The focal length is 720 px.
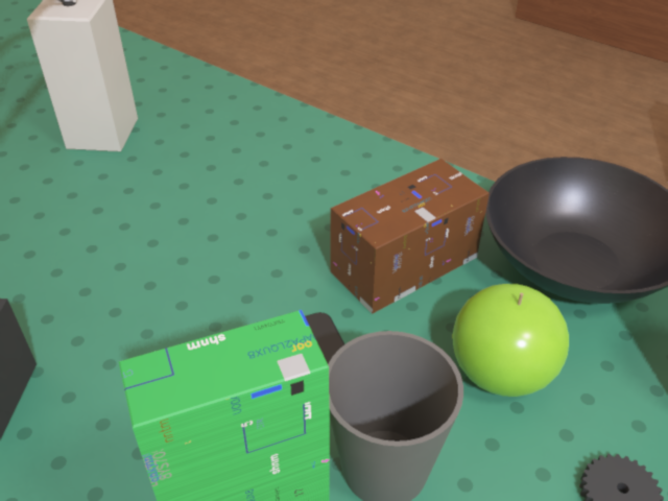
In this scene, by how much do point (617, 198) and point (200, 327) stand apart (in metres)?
0.391

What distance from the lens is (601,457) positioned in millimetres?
483

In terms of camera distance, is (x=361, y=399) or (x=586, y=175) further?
(x=586, y=175)

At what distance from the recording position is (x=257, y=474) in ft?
1.190

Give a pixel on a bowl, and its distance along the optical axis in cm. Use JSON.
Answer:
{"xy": [582, 228], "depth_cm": 66.3}

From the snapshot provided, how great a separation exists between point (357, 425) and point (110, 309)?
237mm

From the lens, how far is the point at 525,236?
2.137 feet

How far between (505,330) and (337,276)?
6.90 inches

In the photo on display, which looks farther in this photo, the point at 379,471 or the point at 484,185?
the point at 484,185

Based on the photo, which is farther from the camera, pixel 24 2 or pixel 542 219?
pixel 24 2

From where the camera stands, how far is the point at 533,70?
276.9cm

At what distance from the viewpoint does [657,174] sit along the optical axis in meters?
2.284

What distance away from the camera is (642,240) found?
63.5 cm

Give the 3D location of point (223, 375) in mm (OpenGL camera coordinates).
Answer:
(-49, -56, -322)

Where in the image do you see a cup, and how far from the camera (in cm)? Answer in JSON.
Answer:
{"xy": [392, 407], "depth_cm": 49.1}

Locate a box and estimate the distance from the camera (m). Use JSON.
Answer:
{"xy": [406, 233], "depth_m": 0.553}

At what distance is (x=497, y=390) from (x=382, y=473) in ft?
0.399

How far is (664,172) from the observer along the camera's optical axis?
229.2 cm

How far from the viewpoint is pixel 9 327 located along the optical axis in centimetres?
50.5

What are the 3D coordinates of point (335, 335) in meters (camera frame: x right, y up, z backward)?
(0.001, -0.067, -0.564)
